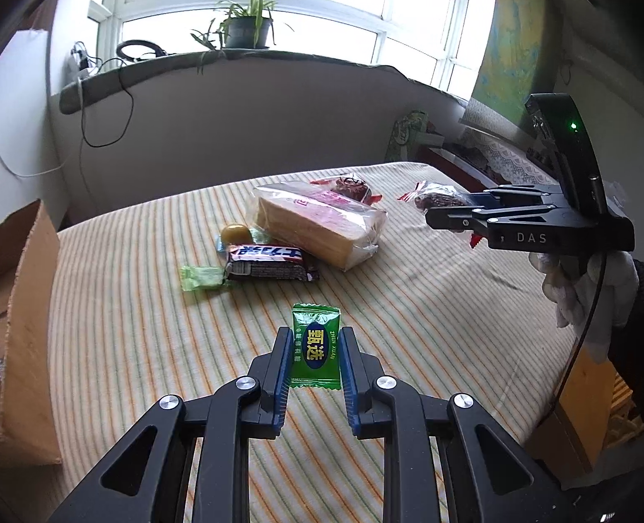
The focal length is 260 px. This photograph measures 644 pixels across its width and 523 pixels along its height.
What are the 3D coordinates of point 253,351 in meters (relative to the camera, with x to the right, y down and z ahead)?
(-0.045, 0.059, 0.156)

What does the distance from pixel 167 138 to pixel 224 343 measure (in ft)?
1.946

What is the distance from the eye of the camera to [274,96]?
0.574 m

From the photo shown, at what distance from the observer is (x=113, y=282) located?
16.6 centimetres

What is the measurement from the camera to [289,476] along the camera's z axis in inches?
3.97

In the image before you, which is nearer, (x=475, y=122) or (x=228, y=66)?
(x=228, y=66)

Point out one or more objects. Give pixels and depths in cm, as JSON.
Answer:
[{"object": "green candy packet", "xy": [315, 348], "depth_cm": 11.4}, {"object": "chocolate bar", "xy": [271, 263], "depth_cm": 18.9}]

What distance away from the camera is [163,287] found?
0.176 meters

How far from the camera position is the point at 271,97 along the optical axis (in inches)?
22.58

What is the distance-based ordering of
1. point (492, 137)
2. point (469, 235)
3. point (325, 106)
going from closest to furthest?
point (469, 235) < point (325, 106) < point (492, 137)

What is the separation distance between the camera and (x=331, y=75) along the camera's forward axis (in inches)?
23.65

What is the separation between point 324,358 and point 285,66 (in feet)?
2.315

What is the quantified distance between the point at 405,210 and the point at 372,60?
64.60 inches

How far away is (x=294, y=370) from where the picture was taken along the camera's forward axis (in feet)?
0.361

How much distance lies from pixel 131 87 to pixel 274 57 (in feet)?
1.203

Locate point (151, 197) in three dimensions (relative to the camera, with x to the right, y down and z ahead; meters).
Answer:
(-0.464, -0.180, 0.568)

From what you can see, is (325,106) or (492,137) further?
(492,137)

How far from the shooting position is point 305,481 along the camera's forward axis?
0.328 feet
